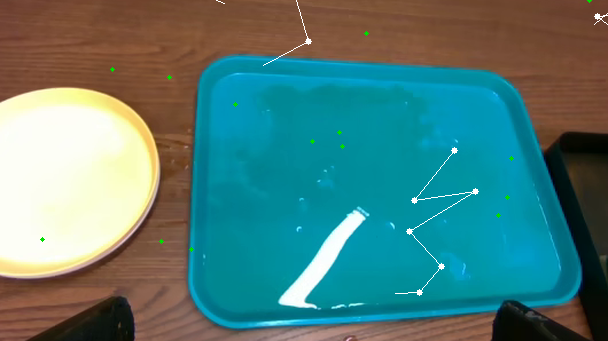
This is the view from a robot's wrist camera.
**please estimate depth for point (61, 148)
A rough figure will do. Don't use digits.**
Three hundred sixty-nine millimetres

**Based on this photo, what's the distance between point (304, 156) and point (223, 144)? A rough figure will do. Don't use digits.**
Eighty-nine millimetres

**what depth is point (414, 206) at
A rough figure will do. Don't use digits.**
Four hundred seven millimetres

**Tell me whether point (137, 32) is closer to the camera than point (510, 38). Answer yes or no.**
Yes

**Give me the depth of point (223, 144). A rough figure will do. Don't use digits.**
Four hundred six millimetres

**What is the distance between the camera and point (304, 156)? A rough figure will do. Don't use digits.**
Four hundred fourteen millimetres

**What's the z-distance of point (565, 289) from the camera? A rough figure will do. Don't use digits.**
Three hundred eighty-two millimetres

